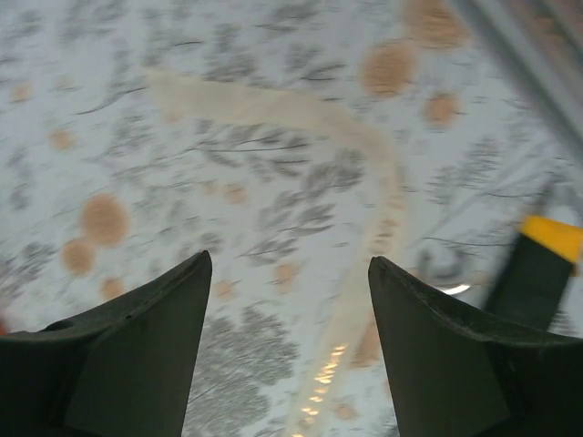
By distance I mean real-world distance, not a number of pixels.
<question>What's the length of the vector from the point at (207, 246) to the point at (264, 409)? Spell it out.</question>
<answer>Thirteen centimetres.</answer>
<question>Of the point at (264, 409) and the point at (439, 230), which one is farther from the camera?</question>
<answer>The point at (264, 409).</answer>
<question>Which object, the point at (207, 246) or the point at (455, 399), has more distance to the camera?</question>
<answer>The point at (207, 246).</answer>
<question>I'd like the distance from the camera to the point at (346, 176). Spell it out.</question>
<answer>Twenty-two centimetres.</answer>
